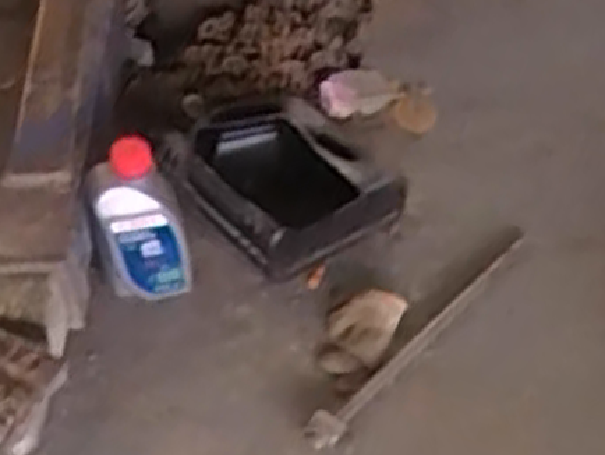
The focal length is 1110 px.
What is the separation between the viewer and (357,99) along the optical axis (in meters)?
1.55

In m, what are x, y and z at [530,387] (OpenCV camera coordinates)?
(0.265, 0.186, 1.270)

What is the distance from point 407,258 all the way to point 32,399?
548mm

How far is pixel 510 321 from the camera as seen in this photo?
4.325ft

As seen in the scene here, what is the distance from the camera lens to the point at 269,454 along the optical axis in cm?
117.0

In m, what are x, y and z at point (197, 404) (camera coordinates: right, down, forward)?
(-0.114, 0.192, 1.206)

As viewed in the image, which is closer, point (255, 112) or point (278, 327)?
point (278, 327)

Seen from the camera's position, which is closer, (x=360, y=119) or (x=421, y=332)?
(x=421, y=332)

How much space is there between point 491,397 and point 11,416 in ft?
1.77

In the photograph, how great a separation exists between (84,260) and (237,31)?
19.19 inches

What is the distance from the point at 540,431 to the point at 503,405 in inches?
2.01

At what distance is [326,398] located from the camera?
4.012ft

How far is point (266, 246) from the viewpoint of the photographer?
130.3cm

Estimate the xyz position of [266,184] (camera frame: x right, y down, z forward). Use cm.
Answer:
(-4.6, -5.5, 144.8)

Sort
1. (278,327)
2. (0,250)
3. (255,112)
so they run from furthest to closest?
1. (255,112)
2. (278,327)
3. (0,250)

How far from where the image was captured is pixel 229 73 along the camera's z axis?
1.57 metres

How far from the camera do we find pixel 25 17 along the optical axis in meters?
1.58

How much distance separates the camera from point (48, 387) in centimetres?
103.6

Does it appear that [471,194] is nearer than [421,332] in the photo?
No

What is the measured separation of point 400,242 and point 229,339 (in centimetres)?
26.6

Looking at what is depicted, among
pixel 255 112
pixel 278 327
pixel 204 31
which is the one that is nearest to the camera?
pixel 278 327

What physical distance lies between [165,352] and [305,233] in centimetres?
21.5

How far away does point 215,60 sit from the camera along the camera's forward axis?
62.42 inches
